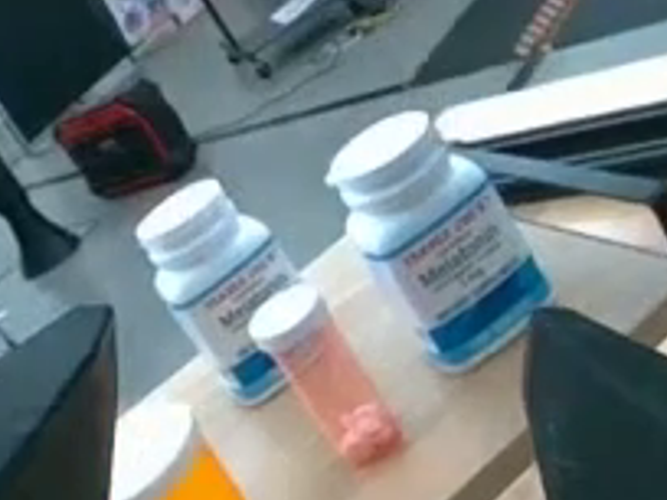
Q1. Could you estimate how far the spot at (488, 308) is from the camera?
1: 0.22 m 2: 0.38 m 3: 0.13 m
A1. 2

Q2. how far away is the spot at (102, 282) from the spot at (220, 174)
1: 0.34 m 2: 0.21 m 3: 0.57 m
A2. 3

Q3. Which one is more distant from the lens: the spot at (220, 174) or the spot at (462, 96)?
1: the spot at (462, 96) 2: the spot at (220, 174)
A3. 2

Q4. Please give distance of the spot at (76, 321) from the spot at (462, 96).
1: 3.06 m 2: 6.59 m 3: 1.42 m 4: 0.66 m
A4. 1

